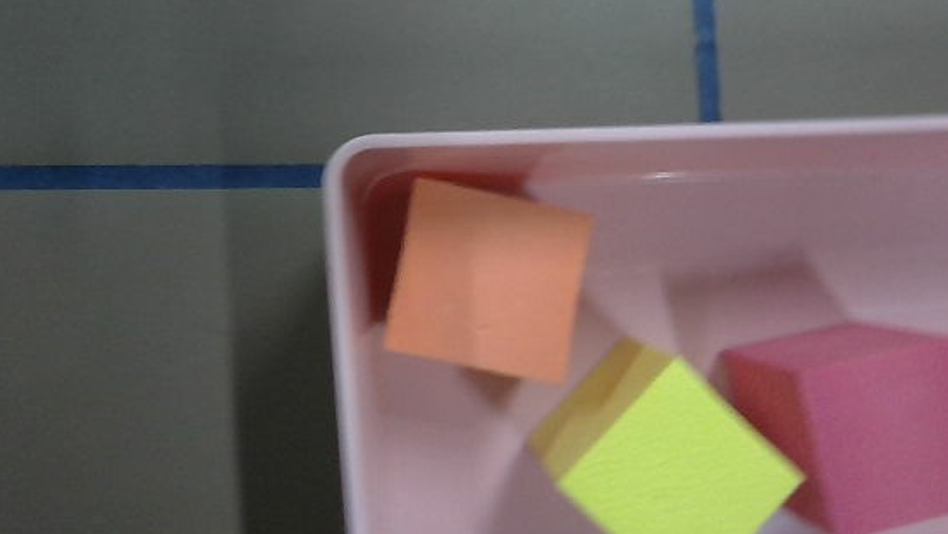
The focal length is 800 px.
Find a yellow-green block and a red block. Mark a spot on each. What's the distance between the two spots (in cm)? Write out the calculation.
Yellow-green block: at (646, 448), depth ≈ 27.3 cm
Red block: at (864, 402), depth ≈ 28.3 cm
Gap in the image plane ≈ 8.1 cm
Depth gap = 28.3 − 27.3 = 1.0 cm
Total distance = √(gap in the image plane² + depth gap²) = √(8.1² + 1.0²) = 8.2 cm
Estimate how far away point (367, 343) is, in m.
0.312
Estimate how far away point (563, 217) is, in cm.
28.1
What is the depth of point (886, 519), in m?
0.280
